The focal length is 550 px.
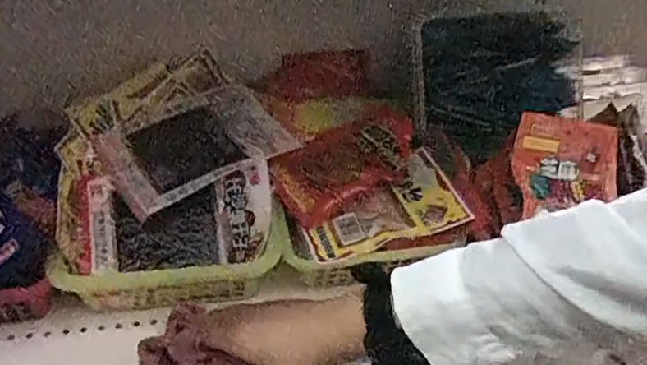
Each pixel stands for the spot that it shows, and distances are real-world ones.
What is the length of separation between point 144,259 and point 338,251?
0.581 feet

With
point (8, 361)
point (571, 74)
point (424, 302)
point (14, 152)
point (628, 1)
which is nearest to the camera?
point (424, 302)

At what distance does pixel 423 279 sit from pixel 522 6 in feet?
0.949

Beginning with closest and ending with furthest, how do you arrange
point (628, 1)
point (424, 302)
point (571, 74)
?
point (424, 302) → point (628, 1) → point (571, 74)

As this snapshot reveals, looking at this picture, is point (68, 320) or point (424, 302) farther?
point (68, 320)

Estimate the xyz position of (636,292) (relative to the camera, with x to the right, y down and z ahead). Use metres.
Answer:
(0.157, 0.055, 0.277)

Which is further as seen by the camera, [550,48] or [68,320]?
[550,48]

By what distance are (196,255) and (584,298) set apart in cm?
33.5

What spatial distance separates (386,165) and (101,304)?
0.296 meters

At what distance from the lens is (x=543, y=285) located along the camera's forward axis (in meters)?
0.303

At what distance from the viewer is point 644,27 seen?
0.643 m

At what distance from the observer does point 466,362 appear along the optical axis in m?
0.345

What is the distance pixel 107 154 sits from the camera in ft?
1.806

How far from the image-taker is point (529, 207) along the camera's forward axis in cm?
51.6

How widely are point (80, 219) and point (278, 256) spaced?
188 mm

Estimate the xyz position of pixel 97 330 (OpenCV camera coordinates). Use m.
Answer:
(-0.201, 0.131, 0.493)

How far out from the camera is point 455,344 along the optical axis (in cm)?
34.2

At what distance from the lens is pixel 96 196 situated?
1.728ft

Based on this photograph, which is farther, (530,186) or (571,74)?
(571,74)

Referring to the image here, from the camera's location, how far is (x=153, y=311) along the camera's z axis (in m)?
0.496

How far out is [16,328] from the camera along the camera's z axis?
0.478 meters

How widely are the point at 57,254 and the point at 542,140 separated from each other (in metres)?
0.448

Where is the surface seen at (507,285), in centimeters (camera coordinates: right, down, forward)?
(10.5, 5.9, 31.6)
